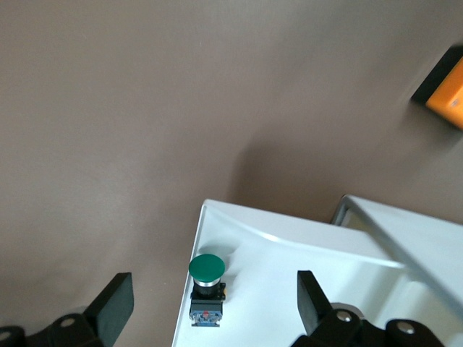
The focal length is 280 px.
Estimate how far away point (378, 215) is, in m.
0.317
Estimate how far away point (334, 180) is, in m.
0.371
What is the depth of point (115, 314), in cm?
12.7
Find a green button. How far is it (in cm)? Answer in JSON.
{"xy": [206, 267], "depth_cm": 27.7}
